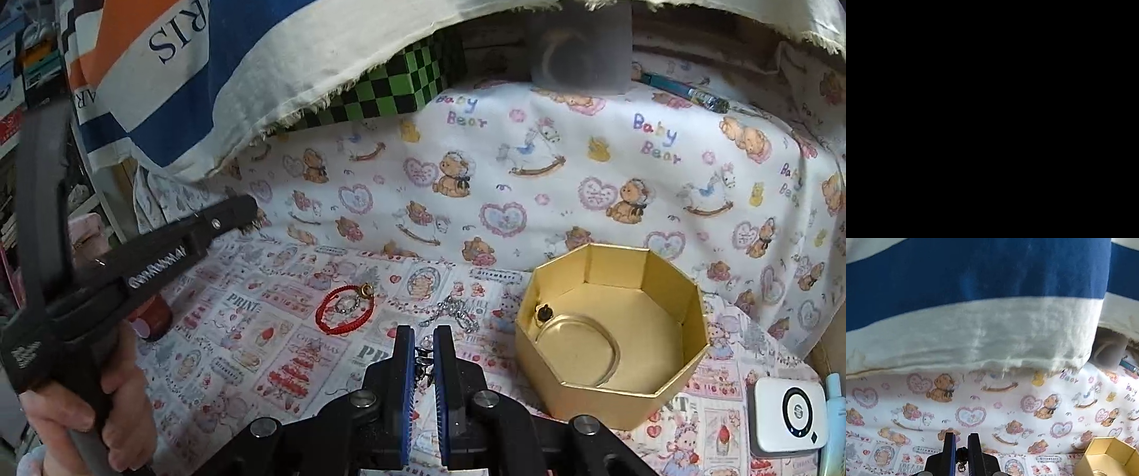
**Find the distance between point (1037, 392) and the camera. [mm] No need to be exact.**
220 mm

**Assess if the gold octagonal box near (1114, 473) is at a larger distance from the camera than point (908, 321).**
Yes

**Need the farther of the small dark trinket near (961, 457) and point (940, 435) from the camera.**
Point (940, 435)

**Point (1012, 360) or point (912, 375), which one's closer?**
Point (1012, 360)

**Give me the depth of point (1013, 314). [mm] No need to be exact.**
110 mm

**depth of point (1026, 346)
[mm] No need to be exact.**
117 mm

